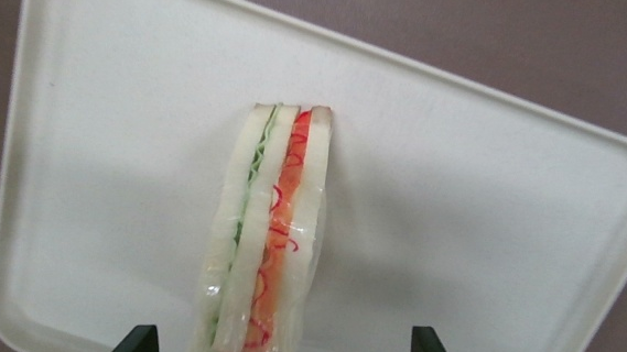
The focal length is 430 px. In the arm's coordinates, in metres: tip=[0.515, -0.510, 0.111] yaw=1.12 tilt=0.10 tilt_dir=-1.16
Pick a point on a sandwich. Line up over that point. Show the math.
Sandwich: at (265, 245)
Spot straight below the gripper: (299, 286)
Offset right in the picture: about -0.016 m
Offset up in the picture: about 0.019 m
Picture right, in the arm's axes = (cos(yaw), sin(yaw)) = (cos(1.12), sin(1.12)) = (0.436, 0.900)
Picture up, in the arm's axes = (-sin(yaw), cos(yaw)) = (-0.900, 0.436)
Move = offset right * picture right + offset up * picture up = -0.016 * (0.436, 0.900) + 0.019 * (-0.900, 0.436) = (-0.024, -0.006) m
Goal = tip + move = (0.515, -0.510) + (-0.024, -0.006) = (0.491, -0.516) m
Distance to move = sqrt((-0.024)^2 + (-0.006)^2) = 0.025 m
Lined up already (within 0.02 m)? 0.025 >= 0.02, so no
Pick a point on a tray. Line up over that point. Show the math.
Tray: at (460, 212)
Spot straight below the gripper: (299, 286)
Offset right in the picture: about 0.091 m
Offset up in the picture: about 0.015 m
Picture right, in the arm's axes = (cos(yaw), sin(yaw)) = (cos(1.12), sin(1.12)) = (0.436, 0.900)
Picture up, in the arm's axes = (-sin(yaw), cos(yaw)) = (-0.900, 0.436)
Move = offset right * picture right + offset up * picture up = 0.091 * (0.436, 0.900) + 0.015 * (-0.900, 0.436) = (0.026, 0.088) m
Goal = tip + move = (0.515, -0.510) + (0.026, 0.088) = (0.541, -0.422) m
Distance to move = sqrt(0.026^2 + 0.088^2) = 0.092 m
Lined up already (within 0.02 m)? 0.092 >= 0.02, so no
